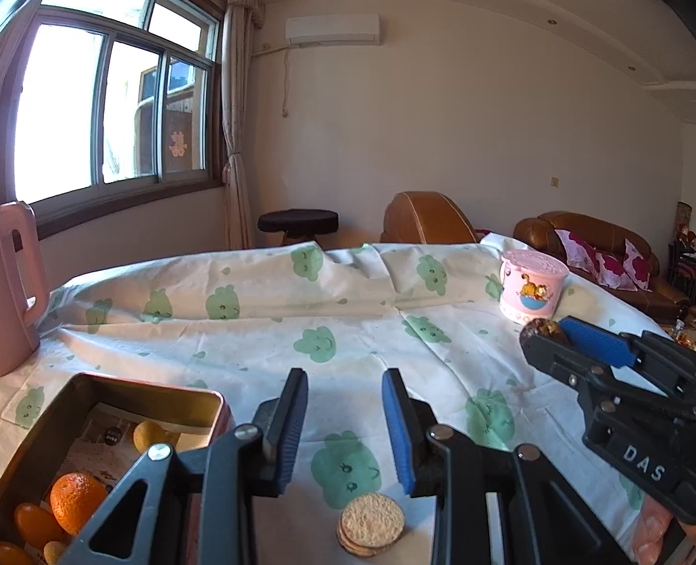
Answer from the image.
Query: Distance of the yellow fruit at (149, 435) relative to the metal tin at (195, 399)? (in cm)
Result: Approximately 4.5 centimeters.
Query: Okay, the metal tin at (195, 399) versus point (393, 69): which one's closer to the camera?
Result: The metal tin at (195, 399).
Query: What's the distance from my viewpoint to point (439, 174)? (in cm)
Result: Approximately 224.4 centimeters.
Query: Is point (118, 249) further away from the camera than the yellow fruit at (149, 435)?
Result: Yes.
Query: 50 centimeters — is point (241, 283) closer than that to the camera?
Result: Yes.
